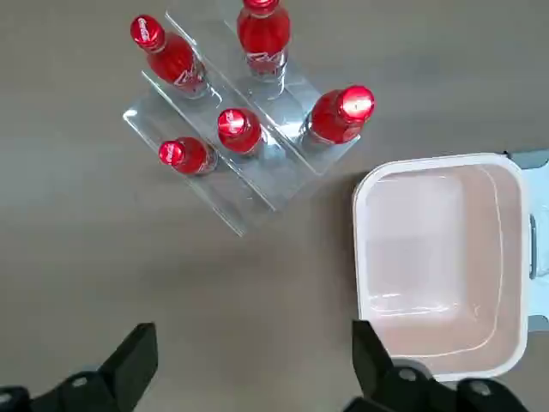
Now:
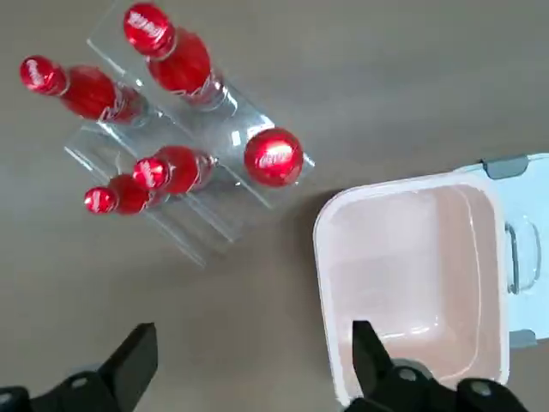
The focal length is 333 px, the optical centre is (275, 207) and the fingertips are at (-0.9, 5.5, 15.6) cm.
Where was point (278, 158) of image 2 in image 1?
[360, 105]
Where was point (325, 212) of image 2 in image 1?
[365, 183]
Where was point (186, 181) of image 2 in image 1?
[252, 140]
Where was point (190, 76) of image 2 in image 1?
[274, 41]
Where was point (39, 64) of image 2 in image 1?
[148, 22]
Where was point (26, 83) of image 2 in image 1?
[135, 37]
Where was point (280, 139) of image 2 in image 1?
[361, 91]
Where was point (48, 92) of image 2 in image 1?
[150, 47]
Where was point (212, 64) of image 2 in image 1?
[289, 37]
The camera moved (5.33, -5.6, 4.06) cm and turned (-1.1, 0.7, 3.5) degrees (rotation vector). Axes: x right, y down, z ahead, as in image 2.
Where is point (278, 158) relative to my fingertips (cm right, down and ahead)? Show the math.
Match in image 1: (360, 105)
Lens distortion: small
With the camera's turn undone = (360, 105) rotated by (1.1, -0.7, -3.5) degrees = (350, 93)
Parallax in x = 350 - 278 = 72 px
Pixels from centre = 350 - 275 = 75 px
Depth = (focal length * move right - pixels from centre * move ahead) / parallax = (333 * 5.33 - 75 * 4.06) / 72 = (1774.89 - 304.5) / 72 = 1470.39 / 72 = 20.4 cm
Right of the camera = (x - centre x) * depth / focal length = (278 - 275) * 20.4 / 333 = 0.2 cm
Down from the camera = (y - centre y) * depth / focal length = (158 - 207) * 20.4 / 333 = -3.0 cm
Offset = (right, down, depth) - fingertips = (0.2, -3.0, 20.4) - (-0.9, 5.5, 15.6) = (1.1, -8.5, 4.8) cm
Between the fingers? no
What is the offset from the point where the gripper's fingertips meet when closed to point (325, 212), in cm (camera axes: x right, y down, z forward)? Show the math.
Match in image 1: (365, 183)
Lens distortion: small
With the camera's turn undone = (365, 183) rotated by (1.1, -0.7, -3.5) degrees = (359, 171)
Parallax in y = 171 - 212 = -41 px
Pixels from centre = 171 - 207 = -36 px
Depth = (focal length * move down - pixels from centre * move ahead) / parallax = (333 * (-5.6) - (-36) * 4.06) / (-41) = (-1864.8 - (-146.16)) / (-41) = -1718.64 / (-41) = 41.9 cm
Right of the camera = (x - centre x) * depth / focal length = (325 - 275) * 41.9 / 333 = 6.3 cm
Down from the camera = (y - centre y) * depth / focal length = (212 - 207) * 41.9 / 333 = 0.6 cm
Offset = (right, down, depth) - fingertips = (6.3, 0.6, 41.9) - (-0.9, 5.5, 15.6) = (7.2, -4.9, 26.3) cm
Between the fingers? no
